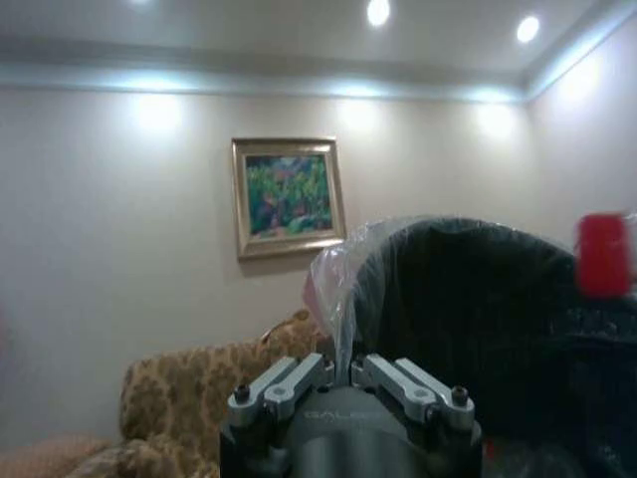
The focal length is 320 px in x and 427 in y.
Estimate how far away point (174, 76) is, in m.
2.256
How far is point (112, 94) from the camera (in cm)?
213.2
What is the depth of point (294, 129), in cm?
245.4
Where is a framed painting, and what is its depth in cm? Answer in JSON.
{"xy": [290, 194], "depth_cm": 233.7}
